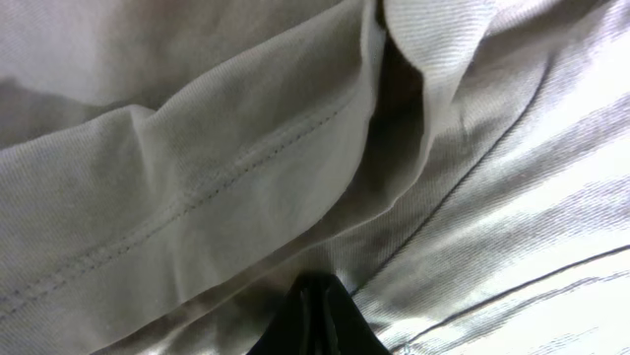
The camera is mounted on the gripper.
**how far away is the spot at (67, 143) from the camera in this shot**
83 mm

**For this image, determine the depth of the spot at (194, 16).**
74 mm

**does the spot at (505, 164) exceed 110 mm in distance from the camera
Yes or no?**
No

**Camera-to-spot at (517, 272) range?**
80 mm

**What's the depth of the spot at (315, 197) in this frame?**
80 mm

**camera to the spot at (1, 162) distance pls**
83 mm

